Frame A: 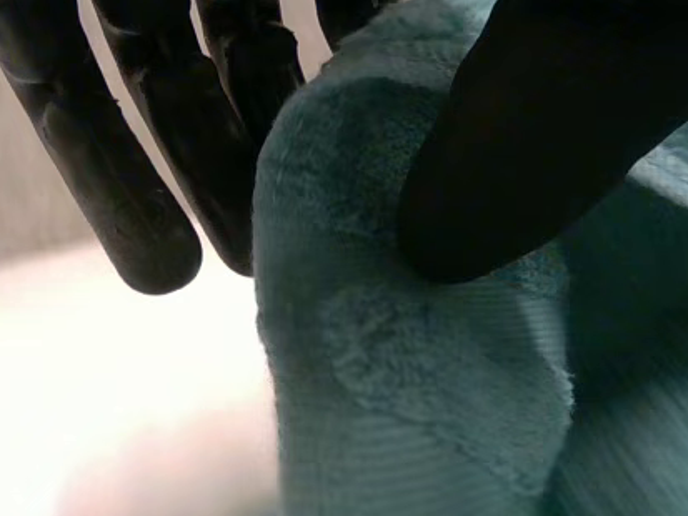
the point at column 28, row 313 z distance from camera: 44.2 cm.
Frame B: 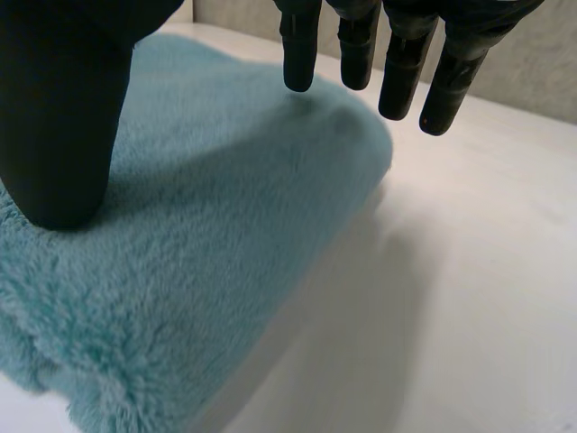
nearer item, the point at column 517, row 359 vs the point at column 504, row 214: The point at column 517, row 359.
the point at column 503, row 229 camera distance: 29.2 cm.
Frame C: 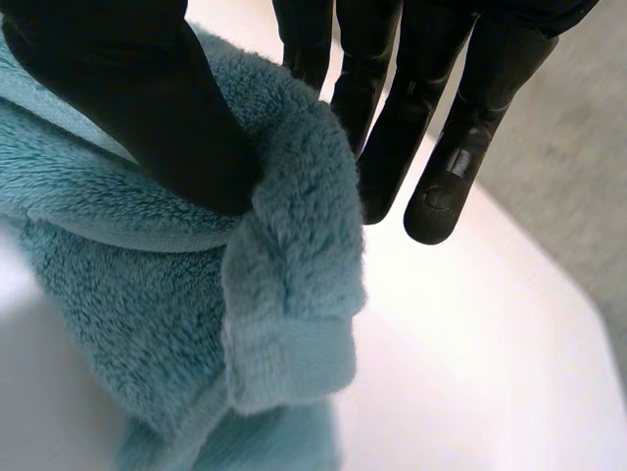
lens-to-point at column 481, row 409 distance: 26.2 cm.
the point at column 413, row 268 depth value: 32.0 cm.
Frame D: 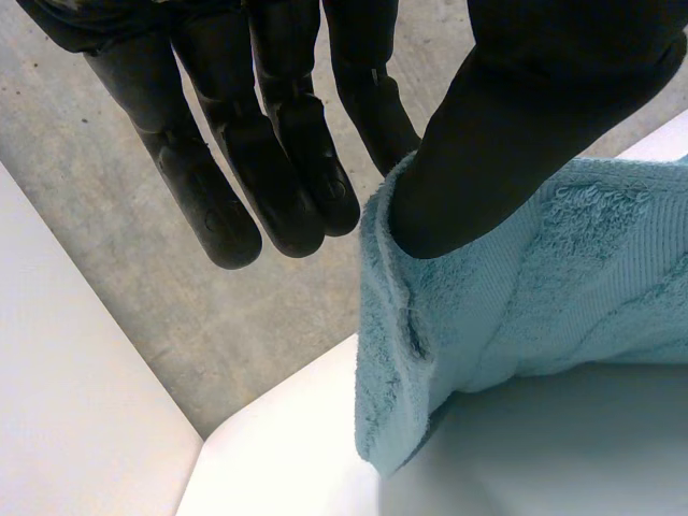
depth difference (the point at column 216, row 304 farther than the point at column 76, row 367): 17.1 cm.
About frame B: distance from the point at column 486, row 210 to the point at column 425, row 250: 9.4 cm.
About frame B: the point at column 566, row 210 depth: 32.4 cm.
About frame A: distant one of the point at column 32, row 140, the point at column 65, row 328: The point at column 32, row 140.
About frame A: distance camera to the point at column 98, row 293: 46.2 cm.
